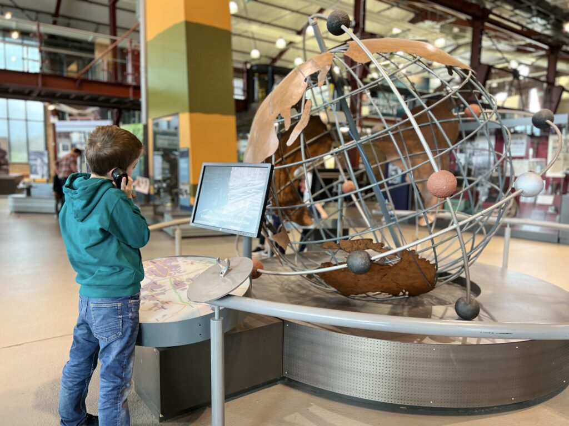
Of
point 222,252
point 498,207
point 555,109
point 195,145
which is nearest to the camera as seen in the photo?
point 498,207

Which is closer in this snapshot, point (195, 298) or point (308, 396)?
point (195, 298)

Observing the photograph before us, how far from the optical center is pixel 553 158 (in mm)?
2021

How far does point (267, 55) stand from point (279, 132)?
1585 cm

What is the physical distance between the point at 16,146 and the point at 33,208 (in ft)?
32.2

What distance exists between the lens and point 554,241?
6.75 meters

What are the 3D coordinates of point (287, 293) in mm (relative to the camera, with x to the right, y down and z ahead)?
(18, 480, 2441)

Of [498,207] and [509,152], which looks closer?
[498,207]

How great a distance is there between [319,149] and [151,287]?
1.78 meters

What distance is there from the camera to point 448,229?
1554 millimetres

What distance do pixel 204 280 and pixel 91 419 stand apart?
2.67 ft

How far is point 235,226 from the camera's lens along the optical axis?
175 cm

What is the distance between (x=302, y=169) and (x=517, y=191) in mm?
2508

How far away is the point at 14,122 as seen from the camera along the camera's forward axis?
1705 centimetres

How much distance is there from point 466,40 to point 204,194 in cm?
1337

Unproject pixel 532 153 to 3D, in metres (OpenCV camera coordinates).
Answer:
(4.46, -1.06, 7.40)

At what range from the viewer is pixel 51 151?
16766 mm

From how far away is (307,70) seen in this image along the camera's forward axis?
70.2 inches

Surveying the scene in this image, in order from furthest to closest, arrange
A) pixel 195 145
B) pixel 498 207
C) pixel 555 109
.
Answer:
pixel 555 109 > pixel 195 145 > pixel 498 207

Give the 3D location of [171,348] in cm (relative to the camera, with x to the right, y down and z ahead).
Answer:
(-46, 55, 167)

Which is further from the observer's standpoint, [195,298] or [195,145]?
[195,145]

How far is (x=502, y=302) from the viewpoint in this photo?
7.76 ft

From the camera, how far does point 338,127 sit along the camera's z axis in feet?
7.64
